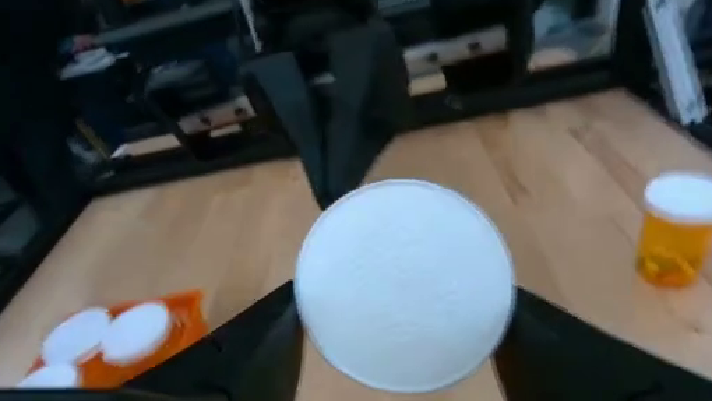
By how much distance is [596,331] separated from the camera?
75 millimetres

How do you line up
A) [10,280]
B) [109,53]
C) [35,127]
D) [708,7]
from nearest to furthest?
[10,280] < [708,7] < [109,53] < [35,127]

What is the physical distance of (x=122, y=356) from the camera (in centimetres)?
27.1

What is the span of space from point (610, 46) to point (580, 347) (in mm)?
613

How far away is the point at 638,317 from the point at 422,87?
1.428 ft

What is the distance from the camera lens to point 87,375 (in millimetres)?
275

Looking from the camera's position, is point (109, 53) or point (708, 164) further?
point (109, 53)

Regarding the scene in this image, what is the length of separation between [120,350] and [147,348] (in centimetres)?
1.8

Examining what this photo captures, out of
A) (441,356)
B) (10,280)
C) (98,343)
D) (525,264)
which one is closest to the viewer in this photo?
(441,356)

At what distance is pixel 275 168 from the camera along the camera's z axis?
22.77 inches

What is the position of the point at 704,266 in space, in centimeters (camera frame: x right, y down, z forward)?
(24.7, 4.7, 32.0)

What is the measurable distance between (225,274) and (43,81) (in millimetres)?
1418

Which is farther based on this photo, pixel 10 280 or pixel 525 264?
pixel 10 280

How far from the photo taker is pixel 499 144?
1.678 feet

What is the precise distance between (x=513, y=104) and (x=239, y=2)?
1.790 feet

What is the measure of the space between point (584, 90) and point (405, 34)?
42.7 centimetres

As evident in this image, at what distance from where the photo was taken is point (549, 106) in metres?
0.556

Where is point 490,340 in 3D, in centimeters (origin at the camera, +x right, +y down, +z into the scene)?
(2.9, 3.0, 9.5)

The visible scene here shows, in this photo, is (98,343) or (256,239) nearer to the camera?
(98,343)

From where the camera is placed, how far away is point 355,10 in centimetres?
22.5

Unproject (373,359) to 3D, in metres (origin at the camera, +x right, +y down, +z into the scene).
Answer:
(0.004, 0.034, 0.096)

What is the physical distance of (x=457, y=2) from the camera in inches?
8.14

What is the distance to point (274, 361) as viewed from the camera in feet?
0.224
